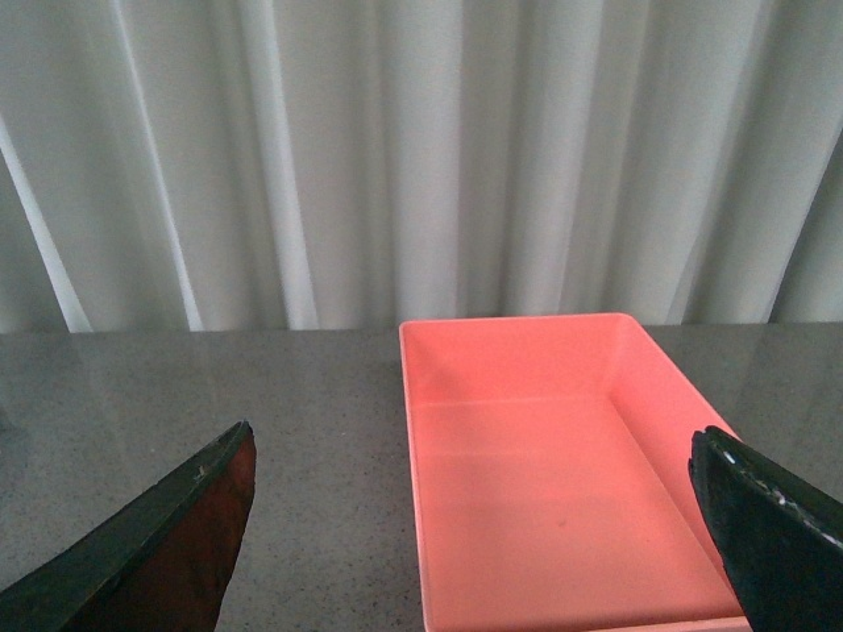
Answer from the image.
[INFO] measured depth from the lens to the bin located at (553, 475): 49.3 cm
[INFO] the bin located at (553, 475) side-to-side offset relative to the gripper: 11.5 cm to the right
